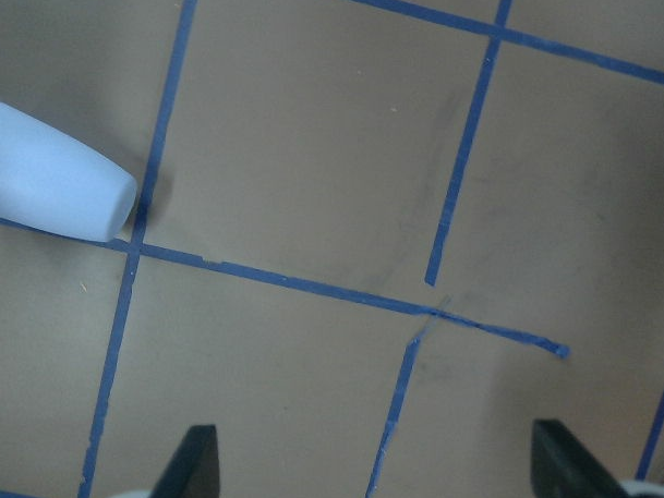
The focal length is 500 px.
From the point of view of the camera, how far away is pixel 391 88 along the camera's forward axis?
1.349 ft

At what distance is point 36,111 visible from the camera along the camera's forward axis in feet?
1.32

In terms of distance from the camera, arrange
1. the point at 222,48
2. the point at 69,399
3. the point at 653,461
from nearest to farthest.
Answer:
1. the point at 222,48
2. the point at 69,399
3. the point at 653,461

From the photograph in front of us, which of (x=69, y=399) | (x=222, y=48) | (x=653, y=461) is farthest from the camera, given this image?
(x=653, y=461)

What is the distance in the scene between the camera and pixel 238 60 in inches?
15.89

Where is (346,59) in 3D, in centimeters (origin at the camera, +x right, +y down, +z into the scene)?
(1.1, -15.4, 40.7)

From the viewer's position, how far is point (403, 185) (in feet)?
1.38

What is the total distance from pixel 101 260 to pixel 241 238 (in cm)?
11.6

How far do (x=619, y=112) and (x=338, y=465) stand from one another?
389 millimetres

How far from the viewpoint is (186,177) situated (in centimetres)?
41.3

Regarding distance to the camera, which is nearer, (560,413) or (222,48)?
(222,48)

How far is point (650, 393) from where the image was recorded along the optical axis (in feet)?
1.48

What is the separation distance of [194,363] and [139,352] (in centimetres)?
4.7

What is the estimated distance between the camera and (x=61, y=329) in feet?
1.39

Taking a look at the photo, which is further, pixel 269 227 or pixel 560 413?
pixel 560 413

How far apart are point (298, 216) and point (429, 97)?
0.15m

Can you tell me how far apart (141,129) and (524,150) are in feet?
1.04

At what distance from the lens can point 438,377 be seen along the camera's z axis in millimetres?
442

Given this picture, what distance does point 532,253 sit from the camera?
0.43 m

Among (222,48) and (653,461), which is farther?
(653,461)

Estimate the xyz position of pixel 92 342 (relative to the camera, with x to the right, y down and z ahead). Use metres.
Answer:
(-0.202, 0.079, 0.426)

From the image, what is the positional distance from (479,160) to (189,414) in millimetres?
329

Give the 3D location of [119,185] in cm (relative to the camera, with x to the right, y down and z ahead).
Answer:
(-15.5, -4.6, 36.8)
